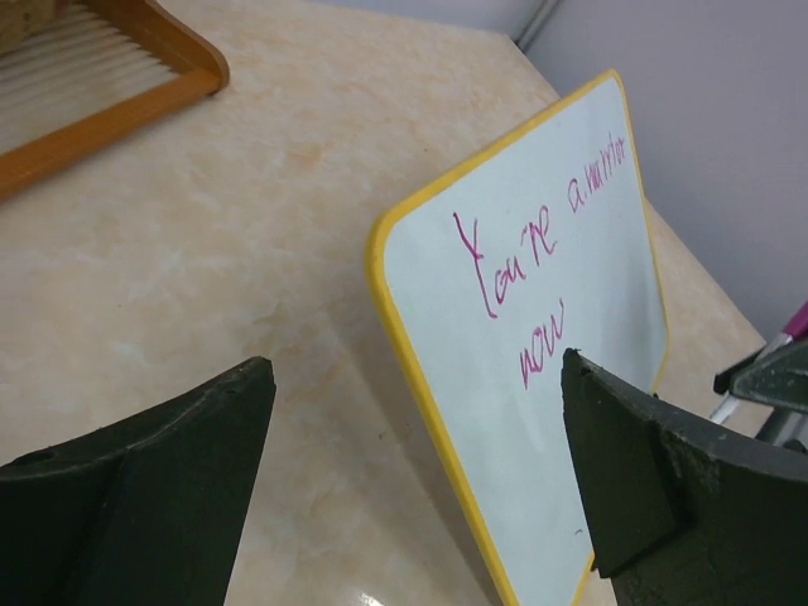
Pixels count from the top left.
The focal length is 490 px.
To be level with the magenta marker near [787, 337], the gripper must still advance 111 mm.
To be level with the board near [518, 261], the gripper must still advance 105 mm.
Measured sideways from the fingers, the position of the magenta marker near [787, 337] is 246 mm to the right.
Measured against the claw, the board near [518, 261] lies right.
